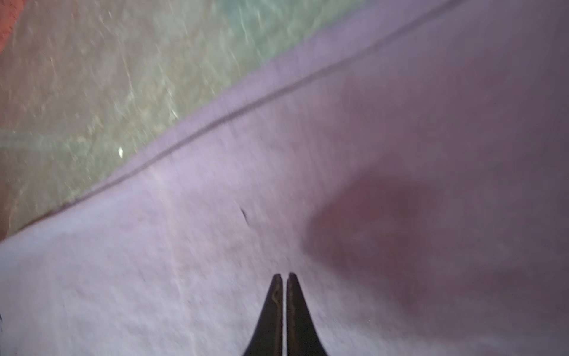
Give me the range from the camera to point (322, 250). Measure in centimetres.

The camera is 11.0 cm from point (322, 250).

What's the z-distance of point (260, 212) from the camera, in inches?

4.9 in.

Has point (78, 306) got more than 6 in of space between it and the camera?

Yes

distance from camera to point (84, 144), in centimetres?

It's about 22.6 cm away.

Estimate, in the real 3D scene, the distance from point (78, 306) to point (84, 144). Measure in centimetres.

17.3 cm or so.

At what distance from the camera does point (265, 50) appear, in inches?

4.9 in from the camera.

